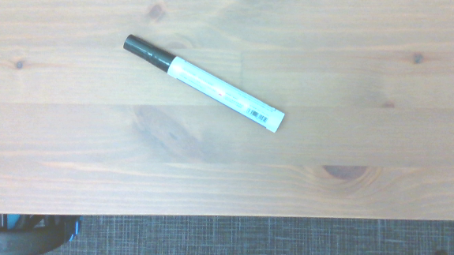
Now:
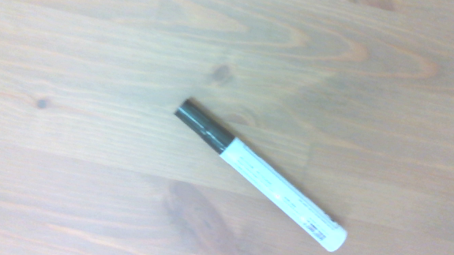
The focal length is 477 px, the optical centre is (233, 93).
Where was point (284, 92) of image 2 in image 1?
[209, 16]
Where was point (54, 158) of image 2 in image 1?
[35, 109]
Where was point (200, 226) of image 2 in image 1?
[167, 138]
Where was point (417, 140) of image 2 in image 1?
[321, 30]
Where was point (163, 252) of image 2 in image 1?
[141, 166]
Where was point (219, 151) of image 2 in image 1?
[165, 68]
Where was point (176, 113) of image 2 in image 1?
[124, 45]
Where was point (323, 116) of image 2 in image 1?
[244, 27]
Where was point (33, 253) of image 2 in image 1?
[33, 192]
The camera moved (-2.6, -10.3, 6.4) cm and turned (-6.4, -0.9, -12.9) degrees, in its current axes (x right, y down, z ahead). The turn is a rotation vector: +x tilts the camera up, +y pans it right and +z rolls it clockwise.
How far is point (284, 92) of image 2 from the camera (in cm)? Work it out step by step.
In image 1: (209, 16)
Lens distortion: small
With the camera's turn undone = (209, 16) rotated by (6.4, 0.9, 12.9) degrees = (240, -42)
Disparity in y = -42 - 92 = -134 px
Pixels from centre = -42 - 93 = -135 px
Depth = (focal length * move down - pixels from centre * move ahead) / disparity = (477 * (-10.3) - (-135) * 6.4) / (-134) = (-4913.1 - (-864)) / (-134) = -4049.1 / (-134) = 30.2 cm
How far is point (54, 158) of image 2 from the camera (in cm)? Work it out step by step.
In image 1: (35, 109)
Lens distortion: small
With the camera's turn undone = (35, 109) rotated by (6.4, 0.9, 12.9) degrees = (50, 12)
Disparity in y = 12 - 158 = -146 px
Pixels from centre = 12 - 93 = -81 px
Depth = (focal length * move down - pixels from centre * move ahead) / disparity = (477 * (-10.3) - (-81) * 6.4) / (-146) = (-4913.1 - (-518.4)) / (-146) = -4394.7 / (-146) = 30.1 cm
